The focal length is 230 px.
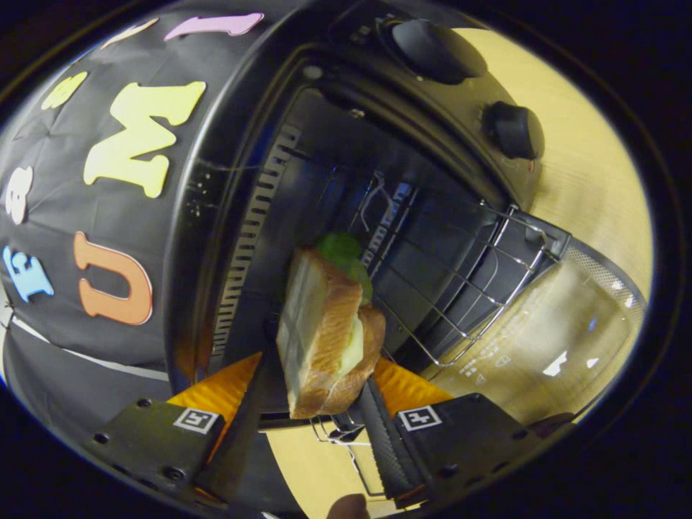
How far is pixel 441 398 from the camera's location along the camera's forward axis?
3.29 inches

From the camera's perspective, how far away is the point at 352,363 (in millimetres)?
99

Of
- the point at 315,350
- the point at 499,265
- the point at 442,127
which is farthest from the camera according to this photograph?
the point at 499,265

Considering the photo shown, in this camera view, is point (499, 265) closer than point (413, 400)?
No

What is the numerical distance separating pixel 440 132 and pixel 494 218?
0.083 metres

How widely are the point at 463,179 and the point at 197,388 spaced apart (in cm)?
17.9

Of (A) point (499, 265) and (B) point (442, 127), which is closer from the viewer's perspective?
(B) point (442, 127)

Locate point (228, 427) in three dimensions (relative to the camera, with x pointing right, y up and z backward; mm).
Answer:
(-43, -77, -58)

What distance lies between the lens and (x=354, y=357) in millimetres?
99

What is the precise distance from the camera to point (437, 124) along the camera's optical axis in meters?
0.072

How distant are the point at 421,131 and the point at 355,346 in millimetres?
110

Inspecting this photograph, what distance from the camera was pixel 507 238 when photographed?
118 mm

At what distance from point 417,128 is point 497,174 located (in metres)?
0.055

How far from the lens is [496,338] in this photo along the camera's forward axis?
137 mm

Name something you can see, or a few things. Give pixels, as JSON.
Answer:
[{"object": "light wooden table", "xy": [593, 180]}, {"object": "black booth wall", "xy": [57, 213]}, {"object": "black toaster oven", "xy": [348, 144]}, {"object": "wire rack", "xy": [456, 281]}]

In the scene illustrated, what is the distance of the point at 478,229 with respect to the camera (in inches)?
5.44

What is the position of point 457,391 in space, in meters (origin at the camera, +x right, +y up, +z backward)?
(0.097, -0.120, -0.142)

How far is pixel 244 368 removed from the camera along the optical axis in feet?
0.362
